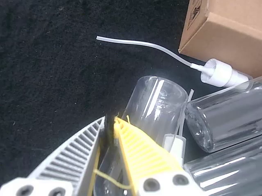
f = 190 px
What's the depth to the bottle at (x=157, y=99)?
around 14.8 cm

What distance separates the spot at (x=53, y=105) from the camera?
around 16.9 cm

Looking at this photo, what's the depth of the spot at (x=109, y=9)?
around 20.8 cm

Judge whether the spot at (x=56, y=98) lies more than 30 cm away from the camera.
no

